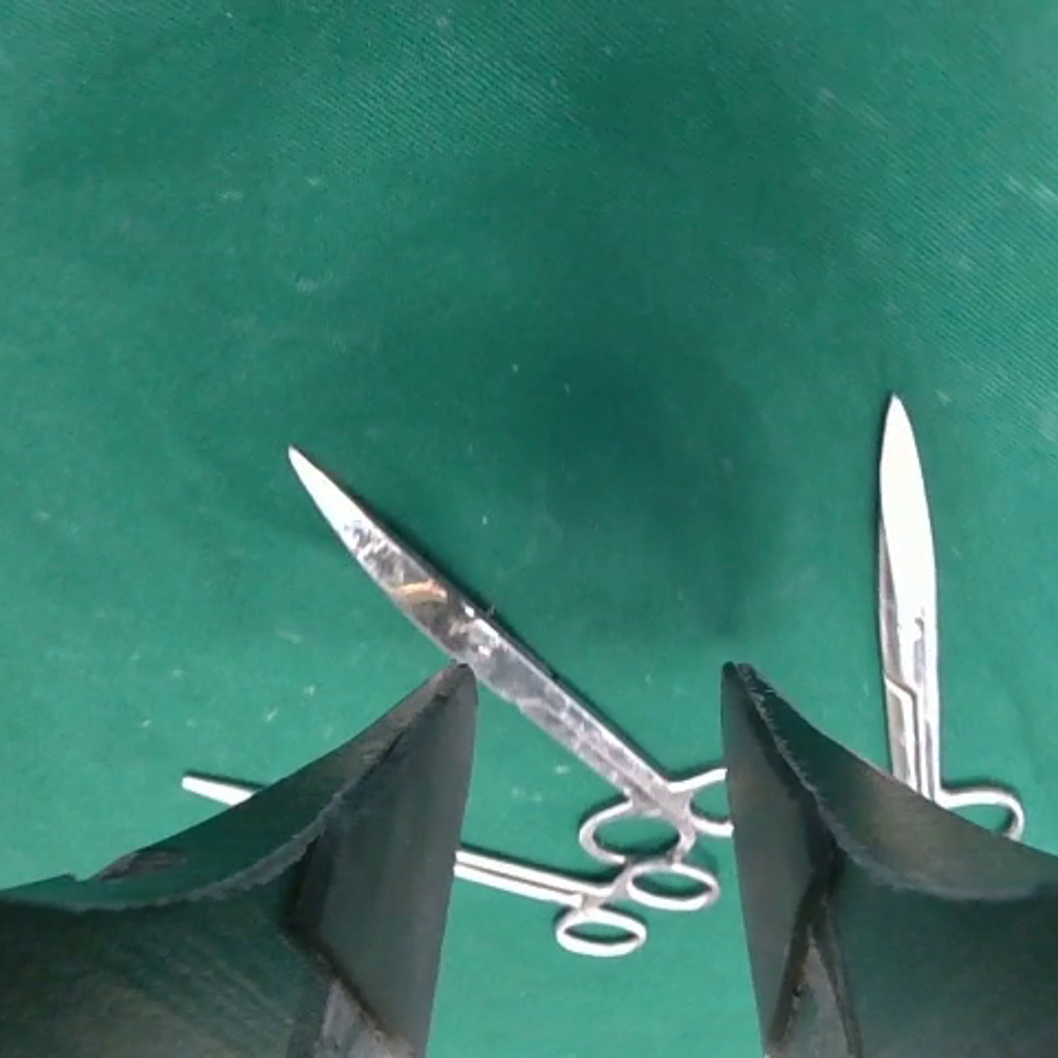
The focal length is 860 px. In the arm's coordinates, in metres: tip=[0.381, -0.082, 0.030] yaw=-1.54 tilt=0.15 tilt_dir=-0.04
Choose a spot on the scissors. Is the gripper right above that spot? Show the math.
Scissors: at (457, 624)
Going straight down, the gripper lands at: (601, 625)
Gap right in the image ≈ -0.026 m
Gap up in the image ≈ 0.001 m
Image right, in the arm's axes = (cos(yaw), sin(yaw)) = (cos(-1.54), sin(-1.54)) = (0.031, -1.000)
Image up, in the arm's axes = (-sin(yaw), cos(yaw)) = (1.000, 0.031)
Move = gap right × image right + gap up × image up = -0.026 × (0.031, -1.000) + 0.001 × (1.000, 0.031) = (0.000, 0.026) m
New position = tip + move = (0.381, -0.082) + (0.000, 0.026) = (0.381, -0.056) m
Length of the move = √(0.000² + 0.026²) = 0.026 m
Lined up (within 0.02 m)? 0.026 ≥ 0.02, so no
